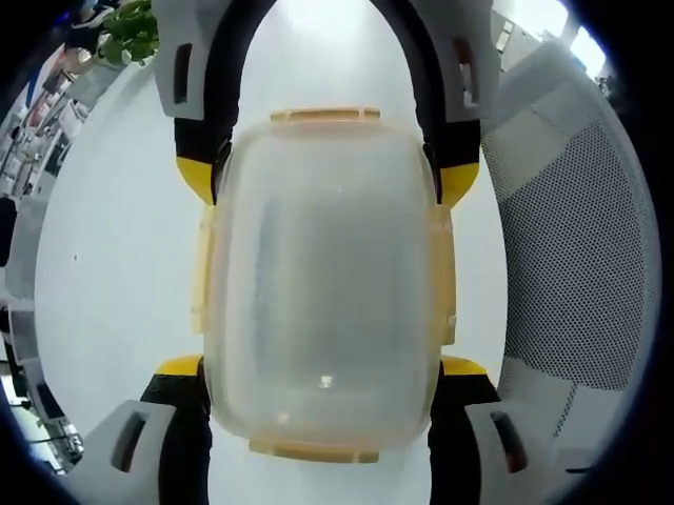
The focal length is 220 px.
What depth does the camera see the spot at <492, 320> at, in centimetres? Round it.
About 14 cm.

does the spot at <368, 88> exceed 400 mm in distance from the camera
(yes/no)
No.

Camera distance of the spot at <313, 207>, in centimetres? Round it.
About 14 cm.

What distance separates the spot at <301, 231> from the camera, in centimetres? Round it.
About 14 cm.

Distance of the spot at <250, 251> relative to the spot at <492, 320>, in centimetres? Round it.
About 19 cm.

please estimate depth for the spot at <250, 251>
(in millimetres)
About 134 mm.

